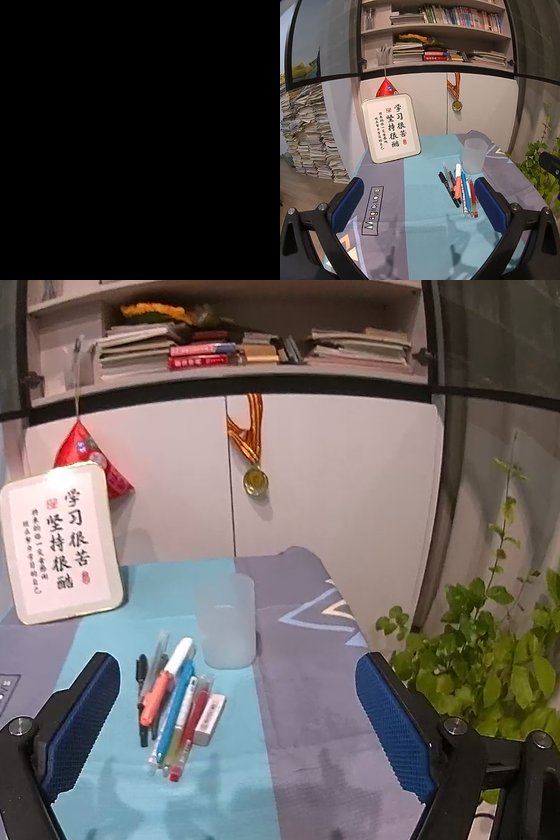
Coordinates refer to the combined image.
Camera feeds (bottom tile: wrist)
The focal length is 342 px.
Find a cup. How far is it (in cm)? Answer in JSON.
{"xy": [226, 621], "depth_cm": 36.4}
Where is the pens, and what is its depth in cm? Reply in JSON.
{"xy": [173, 708], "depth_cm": 32.4}
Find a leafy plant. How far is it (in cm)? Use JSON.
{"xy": [513, 660], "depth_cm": 44.2}
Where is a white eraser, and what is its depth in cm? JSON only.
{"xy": [210, 714], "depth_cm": 32.4}
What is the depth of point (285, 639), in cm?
44.0
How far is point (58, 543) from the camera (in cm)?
48.6
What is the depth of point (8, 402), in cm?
61.8
